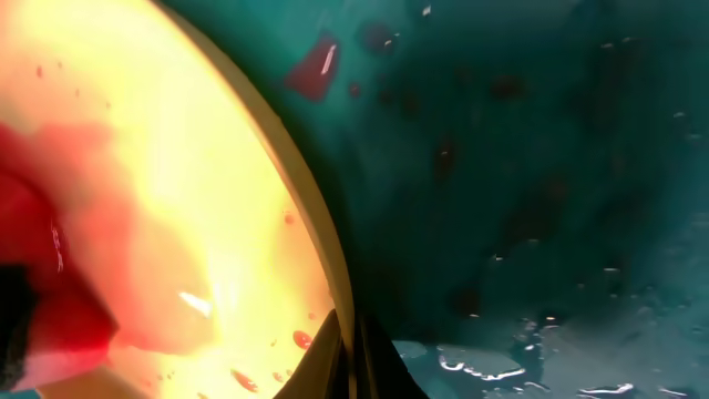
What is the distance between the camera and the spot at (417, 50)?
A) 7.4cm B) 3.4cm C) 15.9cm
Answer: A) 7.4cm
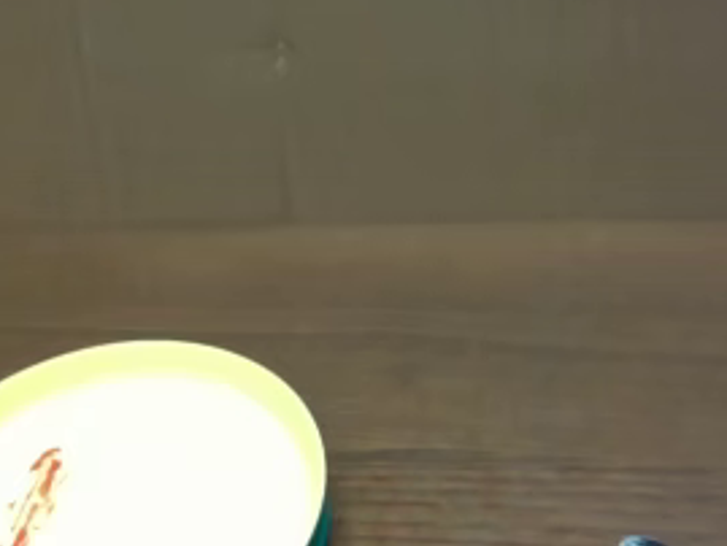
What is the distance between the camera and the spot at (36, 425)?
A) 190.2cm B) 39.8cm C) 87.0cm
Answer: B) 39.8cm
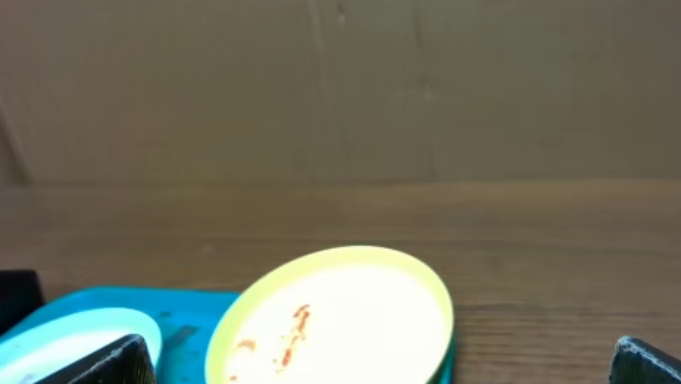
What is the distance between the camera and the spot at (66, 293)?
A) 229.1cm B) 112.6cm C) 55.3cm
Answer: C) 55.3cm
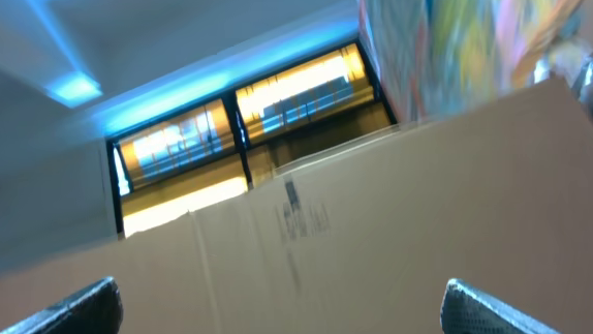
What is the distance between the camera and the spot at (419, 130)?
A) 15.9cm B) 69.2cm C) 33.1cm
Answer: B) 69.2cm
